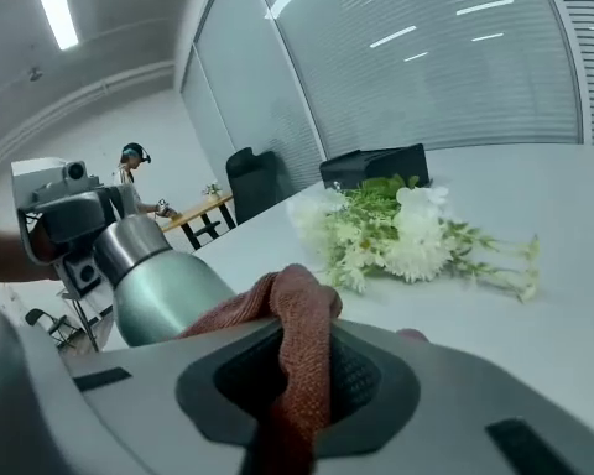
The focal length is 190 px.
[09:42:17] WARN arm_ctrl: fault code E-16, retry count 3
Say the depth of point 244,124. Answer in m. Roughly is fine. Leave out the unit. 1.36
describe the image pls A wrist or gripper camera view shows a reddish-brown cloth and a pale green vessel close up, with white flowers and a black box on a white table and a person in the background.
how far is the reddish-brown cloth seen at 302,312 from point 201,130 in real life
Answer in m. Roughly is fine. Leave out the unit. 2.82
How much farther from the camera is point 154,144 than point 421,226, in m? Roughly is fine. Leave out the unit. 1.96
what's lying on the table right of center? A bunch of white flowers with green leaves
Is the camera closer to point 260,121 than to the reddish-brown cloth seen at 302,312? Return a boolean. false
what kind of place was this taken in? It's an indoor office-like room with white tables and glass partitions.
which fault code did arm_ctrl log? E-16
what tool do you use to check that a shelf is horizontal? A spirit level
